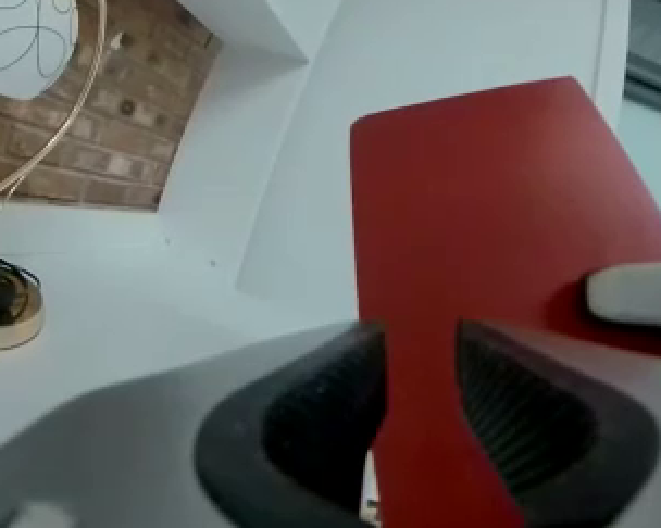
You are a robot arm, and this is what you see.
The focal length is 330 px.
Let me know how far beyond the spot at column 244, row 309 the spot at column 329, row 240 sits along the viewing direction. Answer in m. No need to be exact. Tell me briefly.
Approximately 0.32 m.
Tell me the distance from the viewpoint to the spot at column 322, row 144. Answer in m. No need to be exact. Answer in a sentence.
The spot at column 322, row 144 sits about 0.95 m away.
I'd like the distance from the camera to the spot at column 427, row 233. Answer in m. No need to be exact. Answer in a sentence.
I'd say 0.17 m.
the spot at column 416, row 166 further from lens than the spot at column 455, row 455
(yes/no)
yes
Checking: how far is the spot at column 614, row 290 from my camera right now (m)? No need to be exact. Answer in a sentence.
It's about 0.11 m away.
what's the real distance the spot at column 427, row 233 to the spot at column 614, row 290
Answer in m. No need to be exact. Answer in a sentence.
That's roughly 0.09 m.
